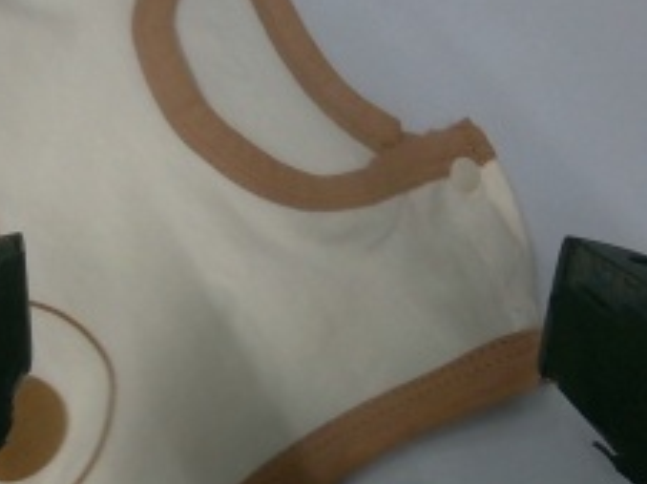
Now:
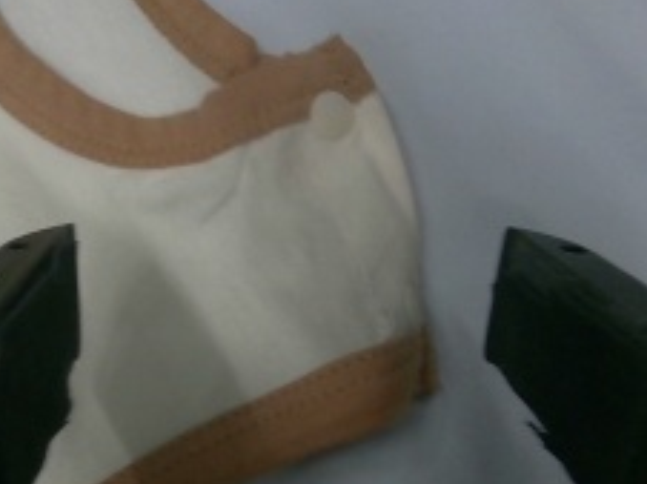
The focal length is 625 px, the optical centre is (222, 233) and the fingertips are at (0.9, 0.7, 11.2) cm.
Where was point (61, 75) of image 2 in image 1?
[256, 146]
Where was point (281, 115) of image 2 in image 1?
[430, 173]
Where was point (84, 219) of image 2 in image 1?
[279, 246]
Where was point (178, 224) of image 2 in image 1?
[352, 251]
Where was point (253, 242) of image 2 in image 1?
[410, 263]
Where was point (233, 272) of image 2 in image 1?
[394, 285]
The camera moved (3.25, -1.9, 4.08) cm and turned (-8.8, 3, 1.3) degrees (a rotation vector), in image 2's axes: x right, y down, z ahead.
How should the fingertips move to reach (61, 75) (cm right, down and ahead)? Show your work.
Match in image 1: (256, 146)
Lens distortion: small
Without the rotation = (256, 146) rotated by (8.8, -3, -1.3) degrees = (221, 45)
Shift in x = 221 - 61 = 160 px
Pixels from centre = 221 - 222 = -1 px
Depth = (focal length × move right - pixels from centre × move ahead) / shift = (625 × 3.25 - (-1) × 4.08) / 160 = (2031.25 - (-4.08)) / 160 = 2035.33 / 160 = 12.7 cm
Right of the camera = (x - centre x) × depth / focal length = (61 - 222) × 12.7 / 625 = -3.3 cm
Down from the camera = (y - centre y) × depth / focal length = (75 - 233) × 12.7 / 625 = -3.2 cm
From the fingertips = (right, down, depth) - fingertips = (-3.3, -3.2, 12.7) - (0.9, 0.7, 11.2) = (-4.2, -3.9, 1.5) cm
Between the fingers? no
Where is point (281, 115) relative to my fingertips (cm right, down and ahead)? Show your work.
Match in image 1: (430, 173)
Lens distortion: small
Without the rotation = (430, 173) rotated by (8.8, -3, -1.3) degrees = (397, 71)
Shift in x = 397 - 281 = 116 px
Pixels from centre = 397 - 222 = 175 px
Depth = (focal length × move right - pixels from centre × move ahead) / shift = (625 × 3.25 - 175 × 4.08) / 116 = (2031.25 - 714) / 116 = 1317.25 / 116 = 11.4 cm
Right of the camera = (x - centre x) × depth / focal length = (281 - 222) × 11.4 / 625 = 1.1 cm
Down from the camera = (y - centre y) × depth / focal length = (115 - 233) × 11.4 / 625 = -2.2 cm
From the fingertips = (right, down, depth) - fingertips = (1.1, -2.2, 11.4) - (0.9, 0.7, 11.2) = (0.2, -2.9, 0.2) cm
Between the fingers? no
